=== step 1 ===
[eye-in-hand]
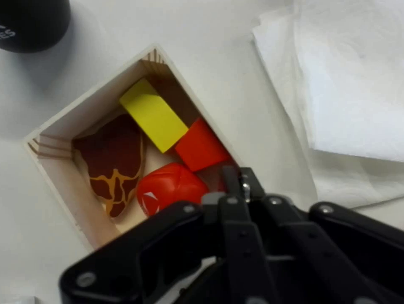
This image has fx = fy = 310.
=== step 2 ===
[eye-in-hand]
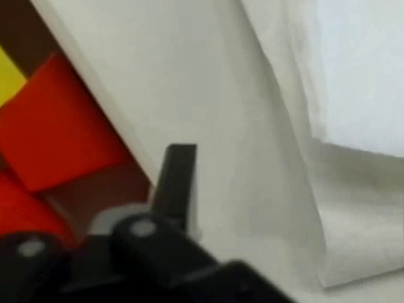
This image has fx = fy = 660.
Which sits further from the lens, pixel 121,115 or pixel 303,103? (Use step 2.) pixel 303,103
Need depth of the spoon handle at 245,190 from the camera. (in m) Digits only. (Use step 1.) 0.147
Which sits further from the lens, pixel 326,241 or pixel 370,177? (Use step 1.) pixel 370,177
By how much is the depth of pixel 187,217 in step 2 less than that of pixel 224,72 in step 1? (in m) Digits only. 0.151
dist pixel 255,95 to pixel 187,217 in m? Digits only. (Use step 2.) 0.124
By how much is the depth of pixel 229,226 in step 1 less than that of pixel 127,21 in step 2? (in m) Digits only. 0.140
